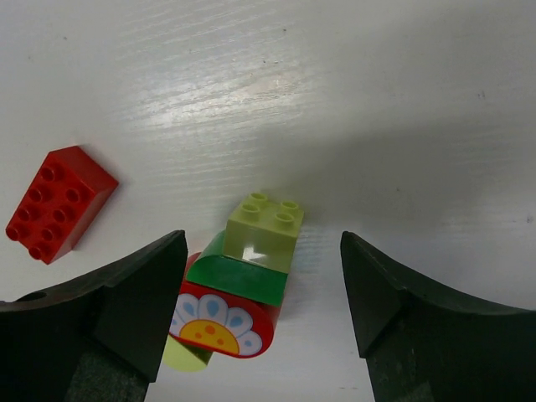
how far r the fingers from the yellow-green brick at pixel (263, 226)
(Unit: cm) ~1.0 centimeters.
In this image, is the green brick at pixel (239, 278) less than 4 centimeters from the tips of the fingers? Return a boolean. True
